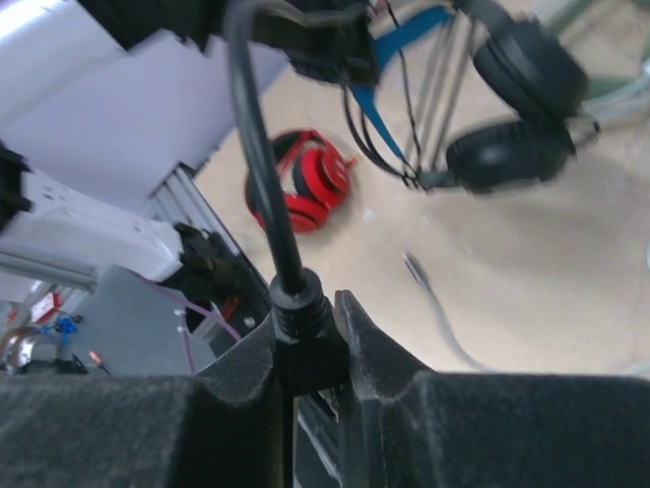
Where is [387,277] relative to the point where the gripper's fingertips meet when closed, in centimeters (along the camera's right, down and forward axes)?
(8.4, 2.6, 43.3)

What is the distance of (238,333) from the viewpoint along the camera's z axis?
0.664 metres

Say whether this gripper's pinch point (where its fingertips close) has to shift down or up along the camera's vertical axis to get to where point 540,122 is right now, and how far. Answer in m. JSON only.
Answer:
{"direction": "up", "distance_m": 0.115}

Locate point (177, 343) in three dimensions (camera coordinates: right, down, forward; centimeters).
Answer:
(-24.5, 16.4, 72.4)

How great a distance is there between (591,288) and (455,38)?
39.9 centimetres

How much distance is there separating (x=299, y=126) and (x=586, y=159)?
0.429 meters

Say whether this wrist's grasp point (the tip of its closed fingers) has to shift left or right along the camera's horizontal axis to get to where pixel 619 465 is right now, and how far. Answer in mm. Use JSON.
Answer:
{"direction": "right", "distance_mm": 22}

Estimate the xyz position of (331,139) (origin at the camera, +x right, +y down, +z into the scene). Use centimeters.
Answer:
(1.0, -16.3, 69.8)

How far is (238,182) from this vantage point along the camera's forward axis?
2.543ft

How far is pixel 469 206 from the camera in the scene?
55.5 centimetres

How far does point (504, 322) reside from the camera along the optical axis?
0.495m

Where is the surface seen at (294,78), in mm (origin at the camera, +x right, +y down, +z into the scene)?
(-55, -291, 783)

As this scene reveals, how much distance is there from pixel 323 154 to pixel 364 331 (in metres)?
0.522

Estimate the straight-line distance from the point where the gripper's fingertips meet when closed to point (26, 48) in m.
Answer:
0.291

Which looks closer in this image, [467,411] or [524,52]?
[467,411]

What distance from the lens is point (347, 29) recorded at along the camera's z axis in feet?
1.274

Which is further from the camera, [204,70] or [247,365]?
[204,70]

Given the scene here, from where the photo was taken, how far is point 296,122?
74.9 centimetres

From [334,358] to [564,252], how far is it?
1.527 ft

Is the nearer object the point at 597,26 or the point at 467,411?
the point at 467,411

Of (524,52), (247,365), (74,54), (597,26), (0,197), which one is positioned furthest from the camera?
(597,26)

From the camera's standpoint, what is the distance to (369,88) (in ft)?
1.512

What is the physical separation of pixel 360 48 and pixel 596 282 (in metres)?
0.342

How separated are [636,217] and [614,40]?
0.225 meters

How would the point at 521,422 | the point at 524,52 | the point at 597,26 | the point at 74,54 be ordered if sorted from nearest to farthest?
1. the point at 521,422
2. the point at 74,54
3. the point at 524,52
4. the point at 597,26

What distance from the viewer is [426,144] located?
611mm

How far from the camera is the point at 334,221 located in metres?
0.649
